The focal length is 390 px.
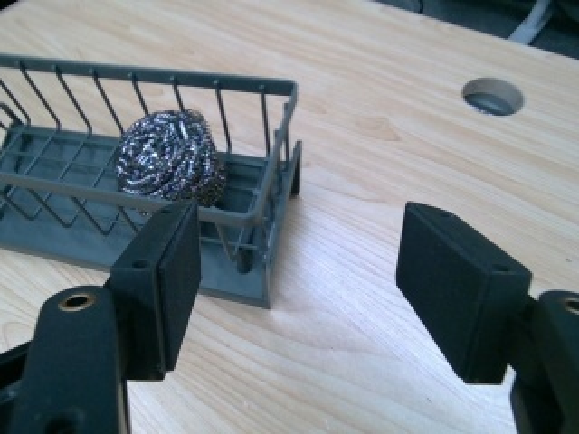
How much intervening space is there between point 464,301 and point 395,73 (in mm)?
334

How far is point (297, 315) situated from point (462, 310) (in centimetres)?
17.6

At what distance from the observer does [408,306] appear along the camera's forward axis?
249mm

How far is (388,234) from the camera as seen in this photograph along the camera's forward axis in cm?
27.7

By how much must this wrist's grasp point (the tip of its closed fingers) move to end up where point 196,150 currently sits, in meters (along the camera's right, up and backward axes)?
(-0.051, 0.041, -0.089)

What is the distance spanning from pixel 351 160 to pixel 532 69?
20.0cm

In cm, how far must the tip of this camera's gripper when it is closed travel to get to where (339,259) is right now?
15.9

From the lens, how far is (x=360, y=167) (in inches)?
12.20

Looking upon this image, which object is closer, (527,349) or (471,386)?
(527,349)

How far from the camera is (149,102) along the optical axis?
36.2cm

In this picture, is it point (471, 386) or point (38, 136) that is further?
point (38, 136)

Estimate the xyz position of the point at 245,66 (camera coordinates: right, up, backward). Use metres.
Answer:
(-0.044, 0.149, -0.384)

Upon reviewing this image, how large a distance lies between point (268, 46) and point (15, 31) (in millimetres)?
302

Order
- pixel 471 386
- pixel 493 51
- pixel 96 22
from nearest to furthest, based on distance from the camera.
pixel 471 386, pixel 493 51, pixel 96 22

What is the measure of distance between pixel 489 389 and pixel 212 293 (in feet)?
0.554

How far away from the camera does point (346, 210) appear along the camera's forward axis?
0.948ft

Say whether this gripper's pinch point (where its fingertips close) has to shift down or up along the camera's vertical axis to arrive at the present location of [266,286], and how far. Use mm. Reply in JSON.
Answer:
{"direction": "down", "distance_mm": 34}

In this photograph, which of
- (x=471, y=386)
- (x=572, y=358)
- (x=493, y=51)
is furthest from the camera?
(x=493, y=51)

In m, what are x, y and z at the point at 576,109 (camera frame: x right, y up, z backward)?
(0.238, 0.089, -0.338)

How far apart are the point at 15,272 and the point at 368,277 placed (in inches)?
9.72

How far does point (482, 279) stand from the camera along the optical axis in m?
0.074

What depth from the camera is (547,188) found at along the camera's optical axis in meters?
0.295

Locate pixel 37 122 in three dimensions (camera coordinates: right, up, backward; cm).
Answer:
(-23.8, 9.0, -35.6)

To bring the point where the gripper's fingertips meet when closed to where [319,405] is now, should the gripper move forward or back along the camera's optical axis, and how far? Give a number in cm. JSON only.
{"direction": "forward", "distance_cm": 10.6}

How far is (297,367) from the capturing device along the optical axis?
0.230 m

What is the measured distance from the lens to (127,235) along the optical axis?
26.2 centimetres
